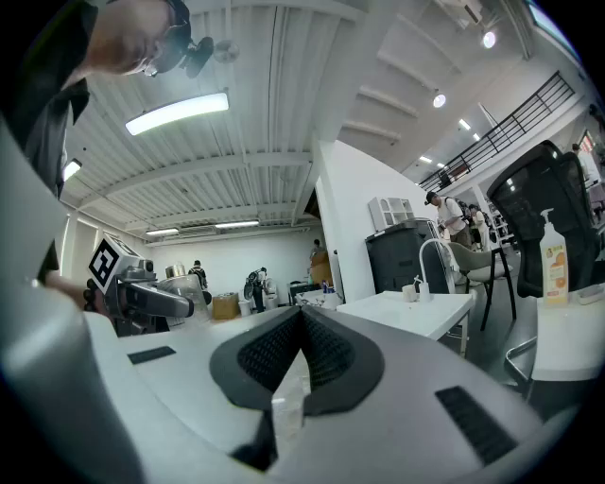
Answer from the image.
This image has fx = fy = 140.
> Camera distance of pixel [379, 170]?
About 2.96 m
> Tell me the distance between pixel [296, 252] and pixel [171, 245].
About 4.46 m
> Could you check if pixel [319, 230] is closer to the camera than 10 m? Write 1 for yes and 0 for no.
1
> Going by depth from the camera, is pixel [319, 193] the nearer one relative to pixel [171, 245]? Write 1 for yes and 0 for no.
1
> Give me the depth of pixel [363, 279].
About 1.28 m
